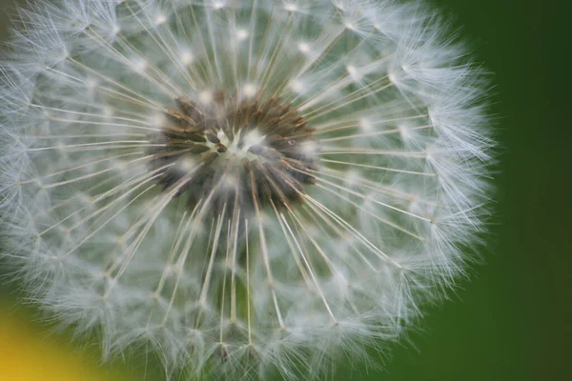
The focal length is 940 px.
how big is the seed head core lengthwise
About 1.5cm
